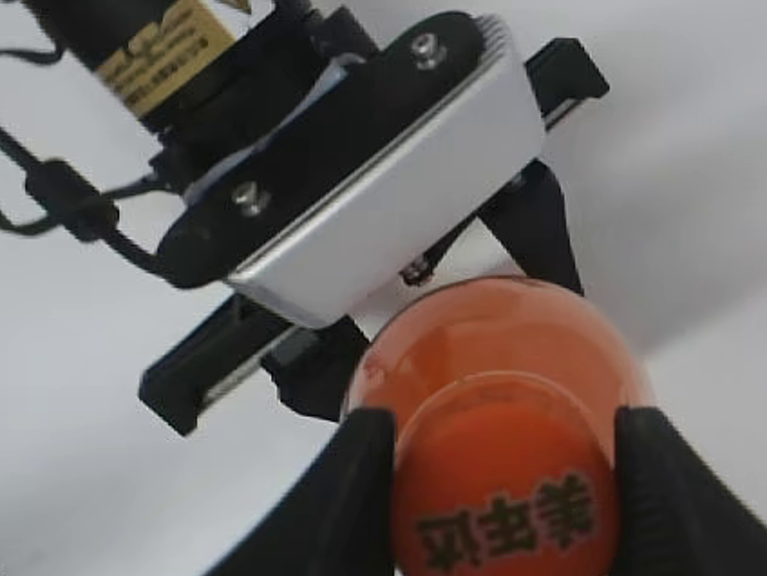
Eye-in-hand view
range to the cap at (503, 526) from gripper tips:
1.7 centimetres.
